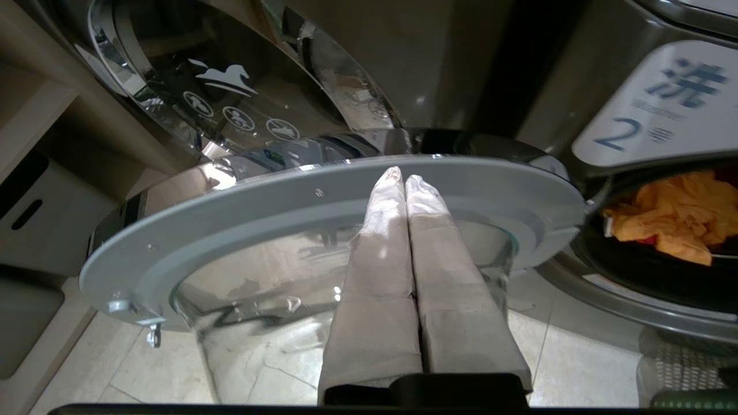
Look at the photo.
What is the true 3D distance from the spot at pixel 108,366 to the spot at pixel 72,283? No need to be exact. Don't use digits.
twenty-eight centimetres
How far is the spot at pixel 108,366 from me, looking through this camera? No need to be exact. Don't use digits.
one hundred four centimetres
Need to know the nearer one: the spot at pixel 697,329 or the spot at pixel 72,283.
the spot at pixel 697,329
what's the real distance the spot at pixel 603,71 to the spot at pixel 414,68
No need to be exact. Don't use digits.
fifteen centimetres
